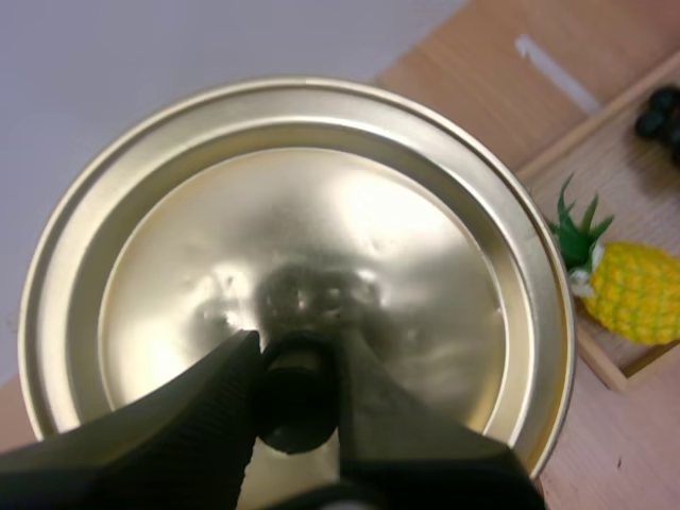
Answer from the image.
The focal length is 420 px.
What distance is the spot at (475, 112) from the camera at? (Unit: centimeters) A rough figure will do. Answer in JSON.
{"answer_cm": 34}

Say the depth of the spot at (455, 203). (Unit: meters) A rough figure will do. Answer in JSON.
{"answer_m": 0.15}

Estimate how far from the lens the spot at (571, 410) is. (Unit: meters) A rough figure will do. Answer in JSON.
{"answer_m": 0.29}

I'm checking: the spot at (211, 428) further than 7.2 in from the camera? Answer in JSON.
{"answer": false}

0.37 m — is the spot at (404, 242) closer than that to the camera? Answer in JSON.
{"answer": true}

